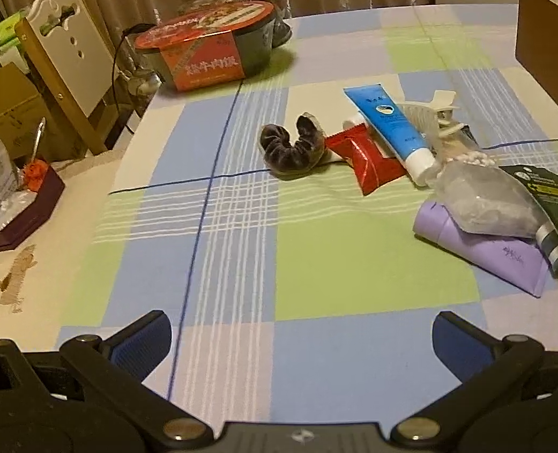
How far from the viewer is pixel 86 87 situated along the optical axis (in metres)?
1.070

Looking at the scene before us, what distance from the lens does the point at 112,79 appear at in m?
1.207

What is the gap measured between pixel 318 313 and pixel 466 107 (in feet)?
0.996

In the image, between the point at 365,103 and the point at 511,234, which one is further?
the point at 365,103

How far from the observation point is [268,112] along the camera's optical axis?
0.474 m

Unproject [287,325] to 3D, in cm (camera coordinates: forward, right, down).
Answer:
(27.5, 0.6, 7.0)

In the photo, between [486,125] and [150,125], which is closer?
[486,125]

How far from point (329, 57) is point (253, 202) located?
0.307 meters

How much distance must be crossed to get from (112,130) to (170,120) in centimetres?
81.9

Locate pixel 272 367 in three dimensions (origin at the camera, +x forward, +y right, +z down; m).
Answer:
(0.255, -0.005, 0.094)

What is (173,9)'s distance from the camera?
56.90 inches

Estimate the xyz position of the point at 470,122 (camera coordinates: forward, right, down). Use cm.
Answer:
(39.0, 20.8, -11.3)

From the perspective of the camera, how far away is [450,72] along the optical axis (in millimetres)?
468

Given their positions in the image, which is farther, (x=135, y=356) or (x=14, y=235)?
(x=14, y=235)

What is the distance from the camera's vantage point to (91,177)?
974mm

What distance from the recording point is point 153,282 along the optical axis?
0.327m

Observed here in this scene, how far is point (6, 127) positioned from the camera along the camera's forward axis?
0.974 m

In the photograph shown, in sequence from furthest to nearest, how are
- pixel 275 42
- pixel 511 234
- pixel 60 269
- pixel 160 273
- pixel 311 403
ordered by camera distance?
1. pixel 60 269
2. pixel 275 42
3. pixel 160 273
4. pixel 511 234
5. pixel 311 403

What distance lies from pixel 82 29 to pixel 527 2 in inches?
48.22

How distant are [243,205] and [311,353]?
163 mm

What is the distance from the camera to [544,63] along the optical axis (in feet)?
1.287

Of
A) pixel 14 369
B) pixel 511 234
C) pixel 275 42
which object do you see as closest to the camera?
pixel 14 369

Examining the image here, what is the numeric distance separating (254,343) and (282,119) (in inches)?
11.05
